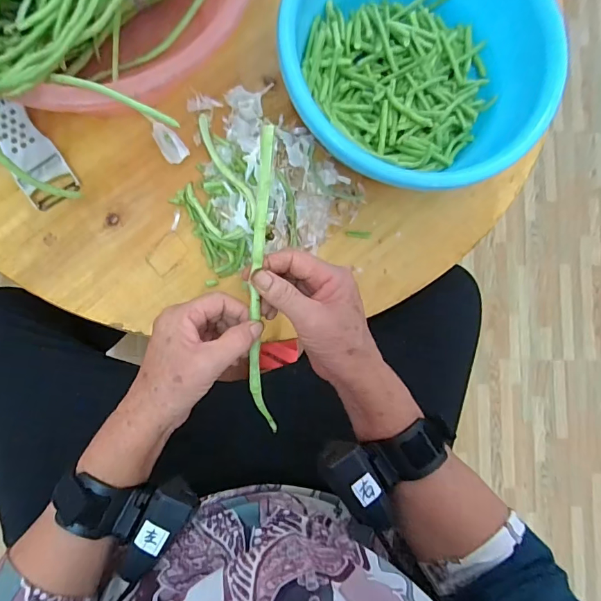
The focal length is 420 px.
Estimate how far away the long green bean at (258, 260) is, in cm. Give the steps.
Opposite edges: (263, 124), (262, 414)
Physical size ≈ 22.7 cm
Size in the image = √((263 − 262)² + (414 − 124)²) = 290 px
Depth = focal length × physical size / size in the image = 420 × 22.7 / 290 = 32.9 cm
